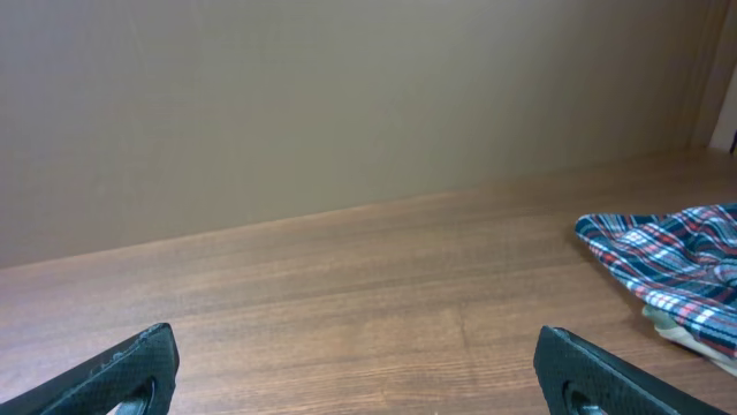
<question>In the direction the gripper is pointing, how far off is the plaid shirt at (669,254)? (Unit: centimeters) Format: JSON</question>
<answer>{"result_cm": 24.7}</answer>
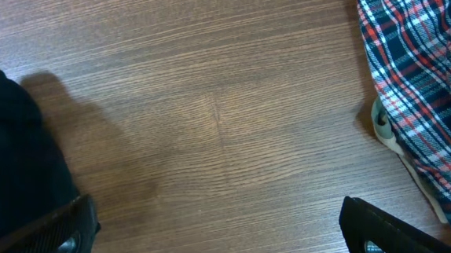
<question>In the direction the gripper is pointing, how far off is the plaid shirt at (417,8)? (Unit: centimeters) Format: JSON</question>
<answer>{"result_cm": 19.3}</answer>
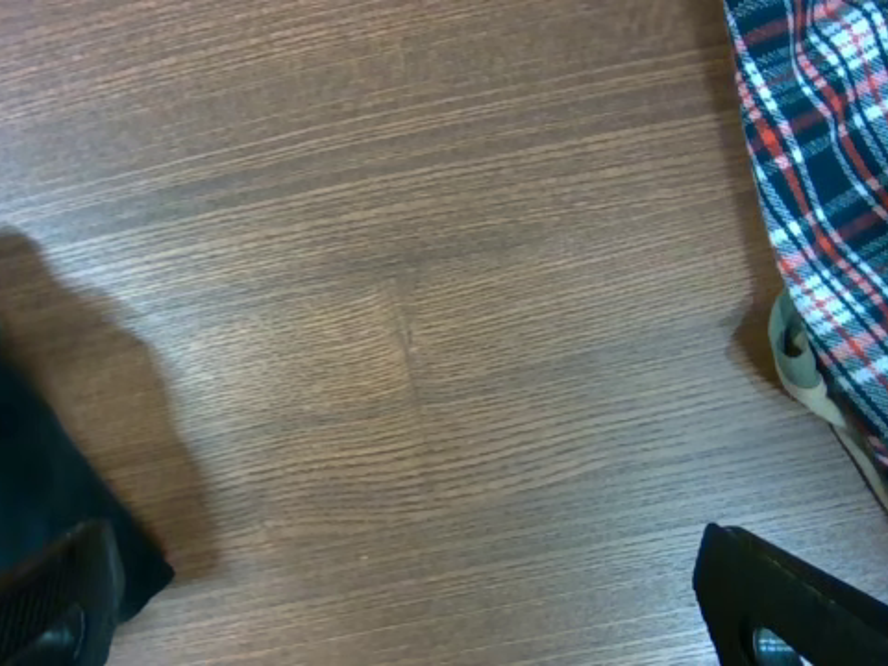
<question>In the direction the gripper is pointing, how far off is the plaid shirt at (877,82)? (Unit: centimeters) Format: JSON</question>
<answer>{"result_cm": 19.3}</answer>
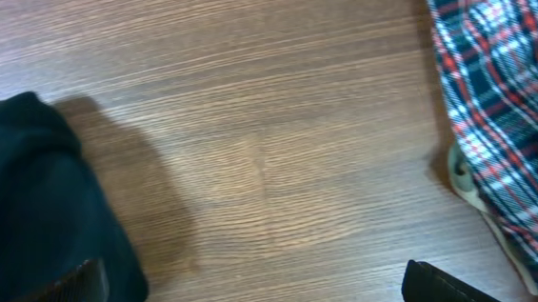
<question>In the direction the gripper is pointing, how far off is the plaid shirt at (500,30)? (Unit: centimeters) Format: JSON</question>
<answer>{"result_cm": 19.3}</answer>
